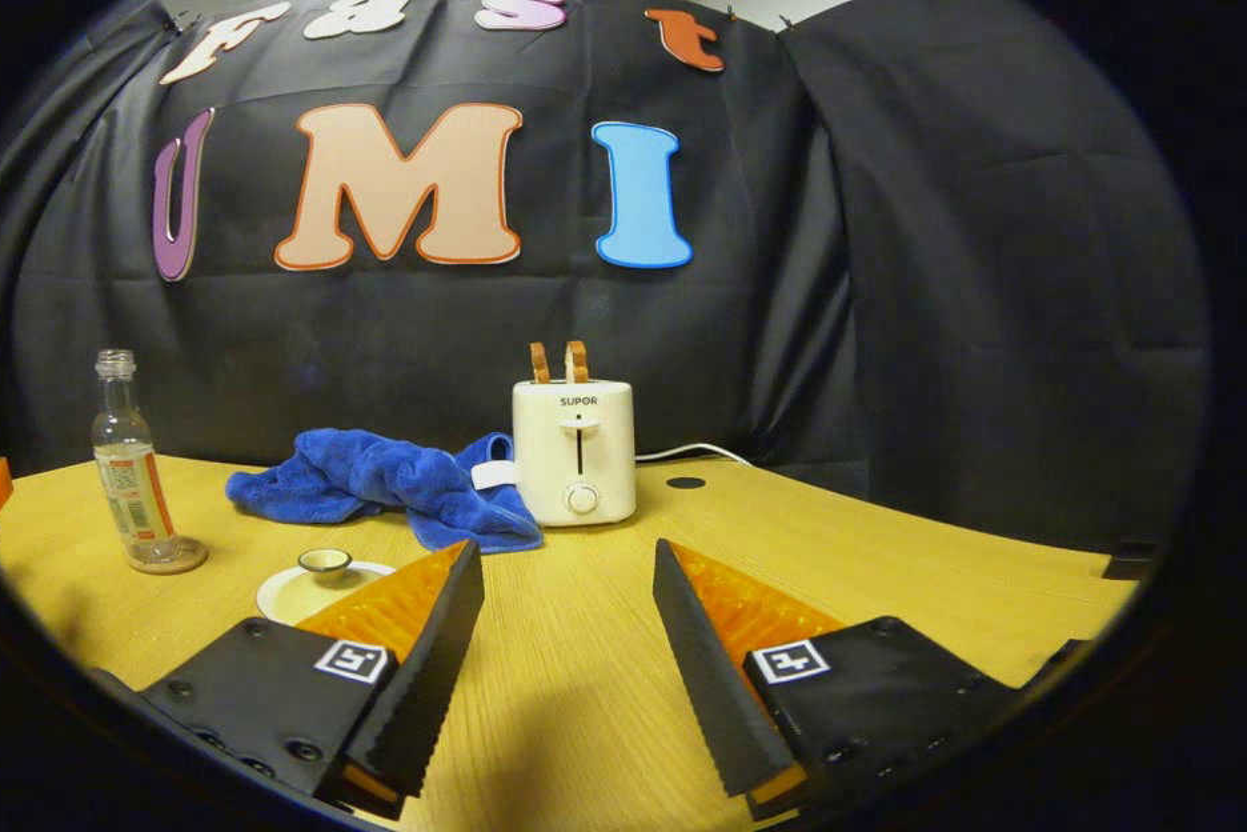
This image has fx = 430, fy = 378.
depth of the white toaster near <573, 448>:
0.43 m
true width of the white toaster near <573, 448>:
0.13 m
